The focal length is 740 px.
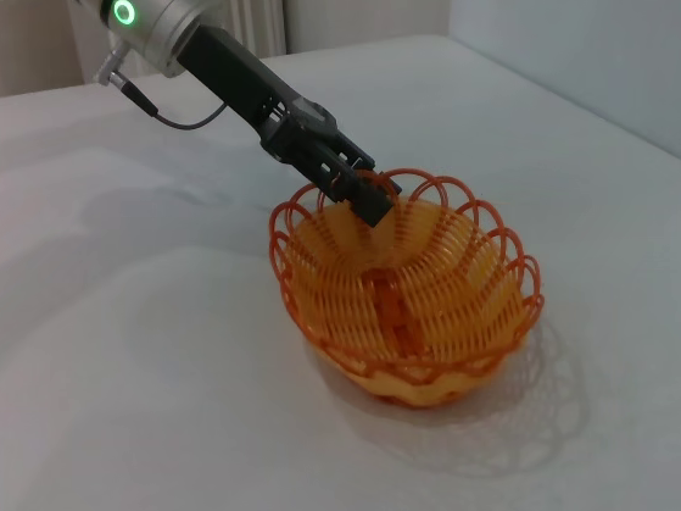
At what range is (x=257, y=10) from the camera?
1.98 m

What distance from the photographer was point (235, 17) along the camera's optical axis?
1960 millimetres

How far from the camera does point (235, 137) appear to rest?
622 mm

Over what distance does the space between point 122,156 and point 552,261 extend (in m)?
0.35

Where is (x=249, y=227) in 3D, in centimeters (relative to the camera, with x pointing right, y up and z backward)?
(-6.1, 1.9, -49.2)

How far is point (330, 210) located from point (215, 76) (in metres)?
0.10

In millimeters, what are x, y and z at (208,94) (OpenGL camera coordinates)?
(-126, 154, -711)

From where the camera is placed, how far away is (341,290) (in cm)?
40.5

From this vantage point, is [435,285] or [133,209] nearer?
[435,285]

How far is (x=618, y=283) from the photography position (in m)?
0.42

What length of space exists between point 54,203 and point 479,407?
0.35 m

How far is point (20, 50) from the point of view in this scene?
1936 millimetres

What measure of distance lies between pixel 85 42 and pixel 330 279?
5.784 ft

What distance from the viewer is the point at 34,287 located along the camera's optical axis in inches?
17.38

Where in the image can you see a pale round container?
[12,33]

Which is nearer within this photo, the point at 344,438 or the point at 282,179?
the point at 344,438

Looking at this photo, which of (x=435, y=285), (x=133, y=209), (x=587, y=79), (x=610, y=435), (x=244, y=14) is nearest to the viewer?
(x=610, y=435)

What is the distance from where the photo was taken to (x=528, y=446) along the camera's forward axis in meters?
0.32
